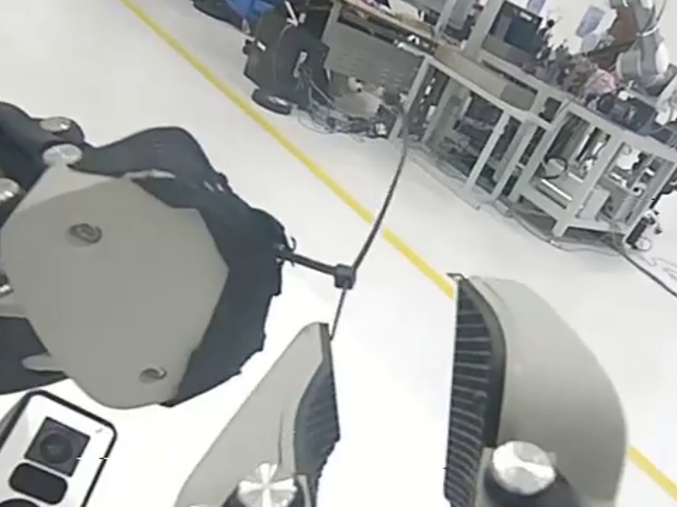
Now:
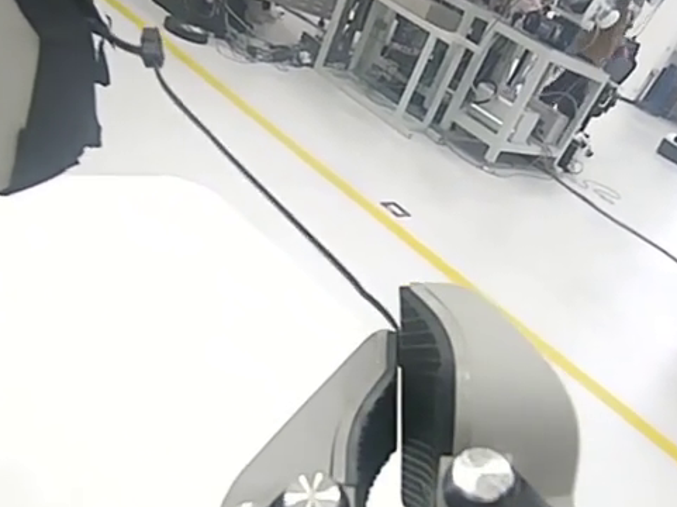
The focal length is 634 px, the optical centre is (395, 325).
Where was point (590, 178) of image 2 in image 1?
[659, 255]
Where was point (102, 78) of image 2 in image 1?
[275, 291]
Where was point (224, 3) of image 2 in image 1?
[309, 78]
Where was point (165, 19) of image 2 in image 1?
[253, 91]
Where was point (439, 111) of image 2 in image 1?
[508, 185]
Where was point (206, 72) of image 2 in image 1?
[287, 141]
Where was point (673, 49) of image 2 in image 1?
out of view
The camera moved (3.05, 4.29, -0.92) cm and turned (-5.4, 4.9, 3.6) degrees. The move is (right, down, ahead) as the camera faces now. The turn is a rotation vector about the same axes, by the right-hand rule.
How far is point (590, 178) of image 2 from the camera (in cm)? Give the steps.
In image 1: (659, 255)
Lens distortion: small
Without the rotation = (659, 255) rotated by (5.4, -4.9, -3.6) degrees = (594, 182)
Parallax in x = 594 − 590 = 4 px, too small to triangulate
Estimated depth ≈ 480.4 cm
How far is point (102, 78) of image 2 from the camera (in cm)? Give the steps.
In image 1: (275, 291)
Lens distortion: small
Without the rotation = (275, 291) rotated by (5.4, -4.9, -3.6) degrees = (213, 239)
Parallax in y = 239 − 78 = 161 px
Pixels from centre = 239 − 325 = -86 px
Depth = (focal length × move down − pixels from centre × move ahead) / parallax = (634 × 4.29 − (-86) × (-0.92)) / 161 = (2719.86 − 79.12) / 161 = 2640.74 / 161 = 16.4 cm
